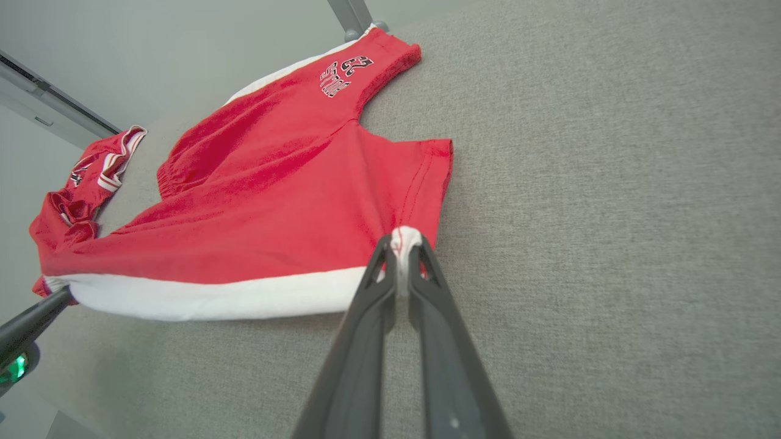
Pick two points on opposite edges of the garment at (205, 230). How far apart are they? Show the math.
Physical span: about 28.4 cm
Endpoints: (70, 288), (420, 140)
Apparent span = sqrt((420 - 70)^2 + (288 - 140)^2) = 380 px
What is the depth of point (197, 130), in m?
0.348
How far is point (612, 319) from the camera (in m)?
0.142
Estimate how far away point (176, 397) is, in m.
0.240
